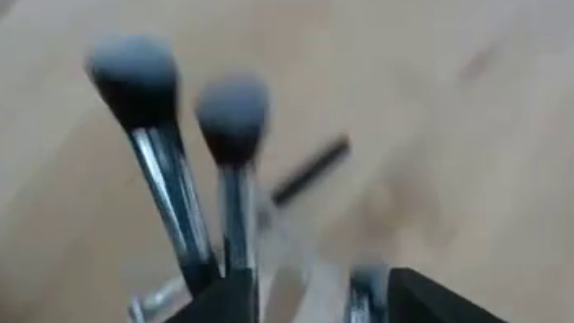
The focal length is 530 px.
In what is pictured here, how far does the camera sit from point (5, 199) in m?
0.29

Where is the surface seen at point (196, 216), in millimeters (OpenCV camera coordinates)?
(-28, 17, 162)

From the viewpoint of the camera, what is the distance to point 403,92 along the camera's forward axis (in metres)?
0.26

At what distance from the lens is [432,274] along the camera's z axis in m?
0.23

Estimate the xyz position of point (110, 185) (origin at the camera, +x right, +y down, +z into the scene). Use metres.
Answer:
(-0.094, 0.013, 0.275)

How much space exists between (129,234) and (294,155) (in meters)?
0.09

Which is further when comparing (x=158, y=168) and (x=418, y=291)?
(x=158, y=168)

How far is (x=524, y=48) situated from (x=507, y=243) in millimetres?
91

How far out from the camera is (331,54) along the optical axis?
26.9 centimetres

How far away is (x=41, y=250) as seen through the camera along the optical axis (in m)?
0.27

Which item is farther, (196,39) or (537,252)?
(196,39)

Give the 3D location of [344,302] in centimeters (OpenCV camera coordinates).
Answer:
(2.5, 6.3, 23.4)

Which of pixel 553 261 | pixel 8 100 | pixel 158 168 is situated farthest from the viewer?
pixel 8 100

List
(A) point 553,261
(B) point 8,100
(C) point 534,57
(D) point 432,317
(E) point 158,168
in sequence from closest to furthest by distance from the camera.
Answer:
1. (D) point 432,317
2. (E) point 158,168
3. (A) point 553,261
4. (C) point 534,57
5. (B) point 8,100

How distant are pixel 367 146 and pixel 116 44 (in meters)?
0.15

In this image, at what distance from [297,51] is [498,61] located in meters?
0.10

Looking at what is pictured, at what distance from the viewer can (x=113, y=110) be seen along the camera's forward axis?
0.14 metres

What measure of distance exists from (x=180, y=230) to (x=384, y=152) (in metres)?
0.12

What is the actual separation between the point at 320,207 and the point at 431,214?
0.163 feet

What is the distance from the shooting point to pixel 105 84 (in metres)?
0.14

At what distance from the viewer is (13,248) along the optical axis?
0.28 metres

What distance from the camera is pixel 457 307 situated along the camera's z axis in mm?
86

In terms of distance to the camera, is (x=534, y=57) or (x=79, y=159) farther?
(x=79, y=159)
